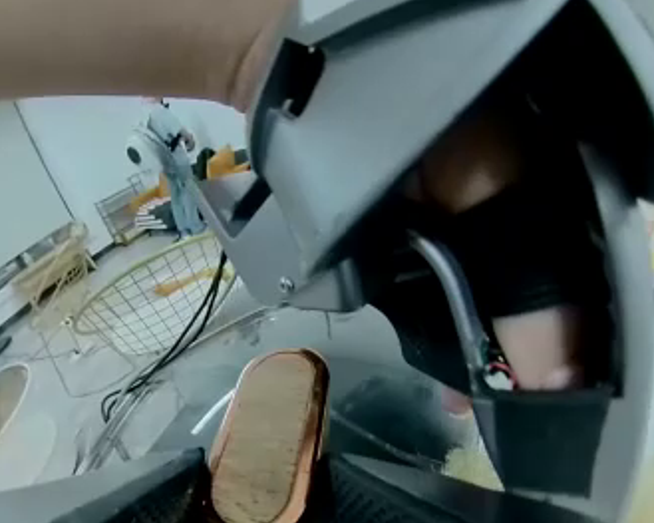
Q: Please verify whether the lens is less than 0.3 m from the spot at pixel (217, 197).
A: Yes.
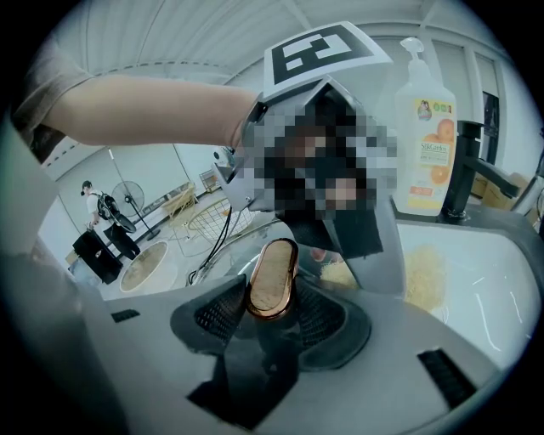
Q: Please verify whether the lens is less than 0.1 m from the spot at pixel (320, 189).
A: Yes.
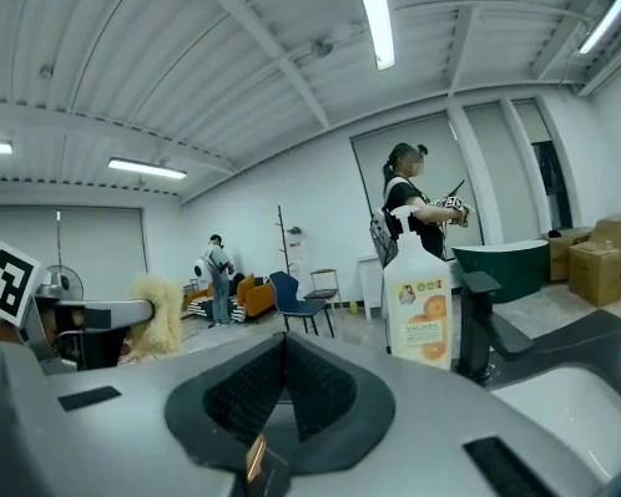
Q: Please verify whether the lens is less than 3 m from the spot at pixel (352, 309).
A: Yes.
